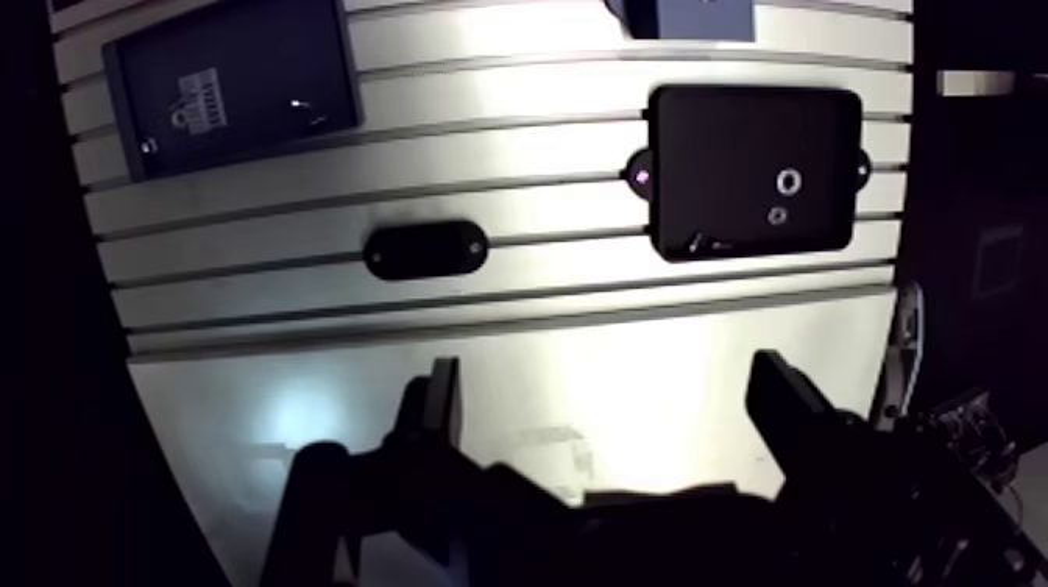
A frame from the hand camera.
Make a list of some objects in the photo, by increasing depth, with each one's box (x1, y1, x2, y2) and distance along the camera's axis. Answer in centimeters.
black rectangular tray: [103, 0, 363, 181], 42.5 cm
black oval plastic part: [622, 148, 653, 201], 47.3 cm
silver metal ring: [777, 169, 803, 197], 48.2 cm
black oval plastic part: [363, 220, 490, 281], 48.7 cm

